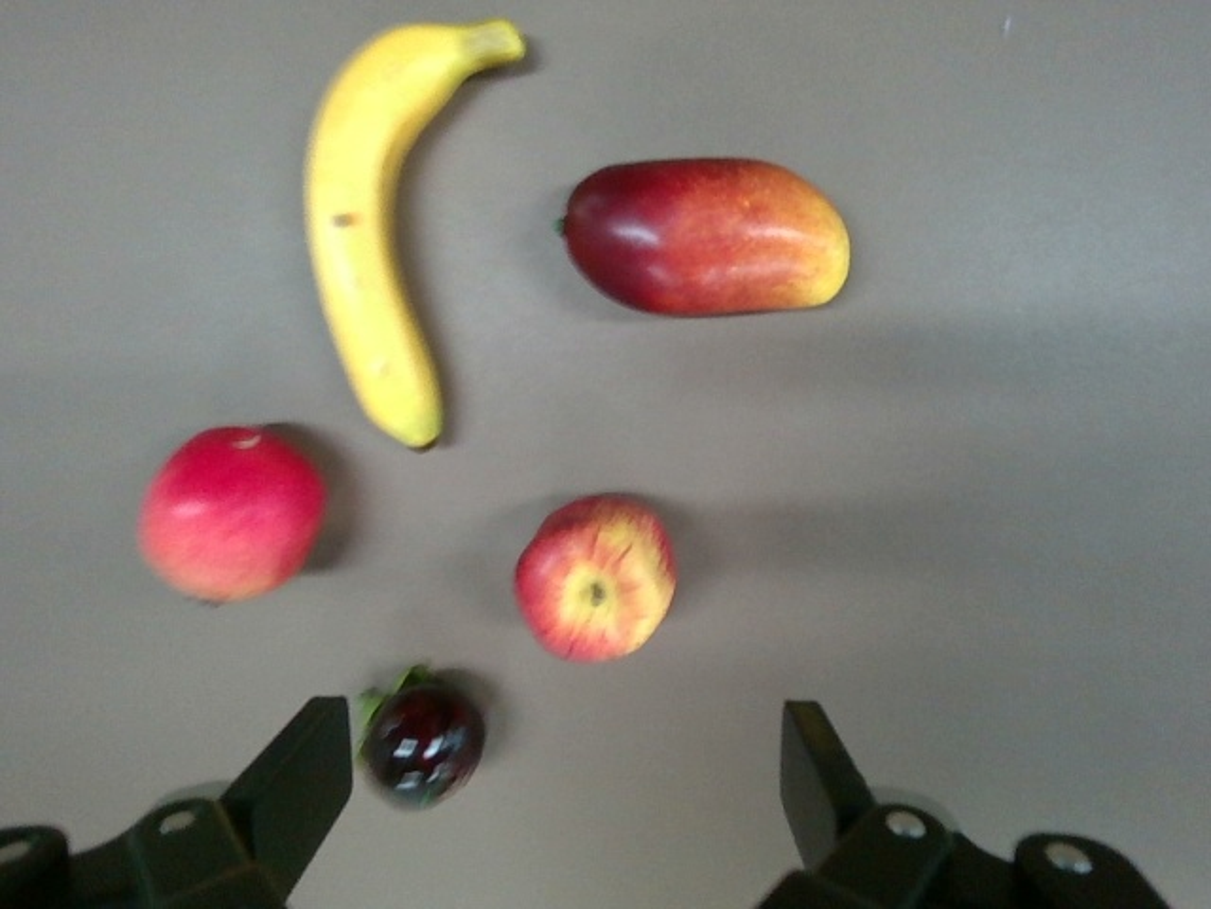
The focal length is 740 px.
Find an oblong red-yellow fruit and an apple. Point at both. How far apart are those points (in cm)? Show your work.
Oblong red-yellow fruit: pixel (708, 235), depth: about 28.9 cm
Apple: pixel (595, 576), depth: about 31.4 cm
Gap in the image plane: about 14.5 cm
Depth gap = 31.4 - 28.9 = 2.5 cm
Straight-line distance = sqrt(gap in the image plane^2 + depth gap^2) = sqrt(14.5^2 + 2.5^2) = 14.7 cm
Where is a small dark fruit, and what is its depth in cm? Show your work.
Pixel: (421, 739)
Opposite edges: (382, 704), (461, 783)
Size in pixels = sqrt((461 - 382)^2 + (783 - 704)^2) = 112 px
Physical size: about 5.5 cm
Distance = focal length * physical size / size in pixels = 740 * 5.5 / 112 = 36.3 cm
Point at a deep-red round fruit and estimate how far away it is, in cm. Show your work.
Pixel: (231, 510)
Opposite edges: (182, 591), (284, 438)
Size in pixels = sqrt((284 - 182)^2 + (591 - 438)^2) = 184 px
Physical size: about 8.1 cm
Distance = focal length * physical size / size in pixels = 740 * 8.1 / 184 = 32.6 cm
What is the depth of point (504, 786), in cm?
40.2
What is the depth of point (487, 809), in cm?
40.5
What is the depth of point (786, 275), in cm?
29.9
